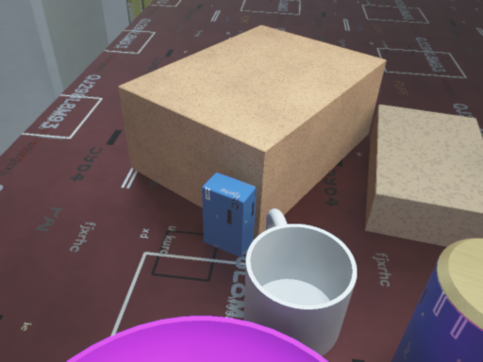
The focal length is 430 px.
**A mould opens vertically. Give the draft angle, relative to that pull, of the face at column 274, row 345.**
16 deg

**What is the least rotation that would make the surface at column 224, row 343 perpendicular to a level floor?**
28 deg

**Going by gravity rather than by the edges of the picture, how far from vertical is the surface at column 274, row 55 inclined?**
90 deg

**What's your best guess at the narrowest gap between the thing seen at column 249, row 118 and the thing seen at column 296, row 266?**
1 cm

